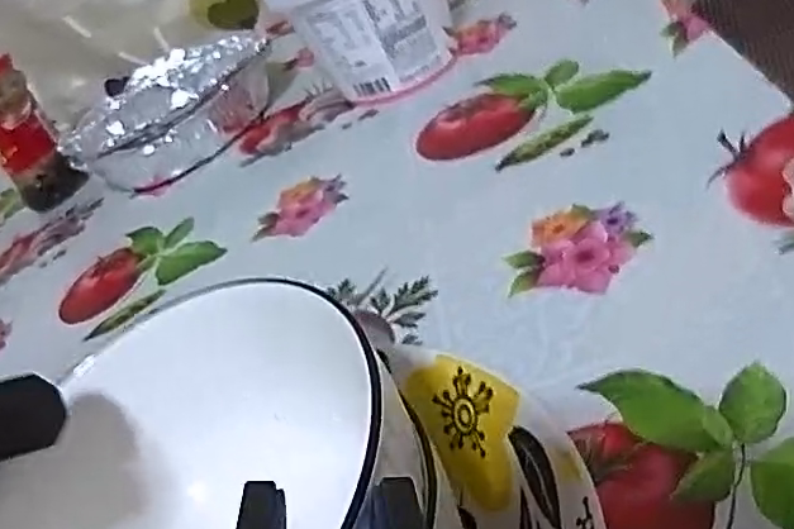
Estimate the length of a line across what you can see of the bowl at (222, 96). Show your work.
Physical size ≈ 15.2 cm
Edges: (79, 166), (265, 64)
Size in pixels = √((265 - 79)² + (166 - 64)²) = 212 px
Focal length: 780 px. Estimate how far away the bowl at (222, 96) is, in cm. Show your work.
Depth = focal length × physical size / size in pixels = 780 × 15.2 / 212 = 55.9 cm
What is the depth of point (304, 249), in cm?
39.0
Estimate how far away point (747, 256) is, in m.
0.24
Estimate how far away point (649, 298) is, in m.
0.26
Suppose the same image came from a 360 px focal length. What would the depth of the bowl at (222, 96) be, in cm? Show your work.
Depth = focal length × physical size / size in pixels = 360 × 15.2 / 212 = 25.8 cm
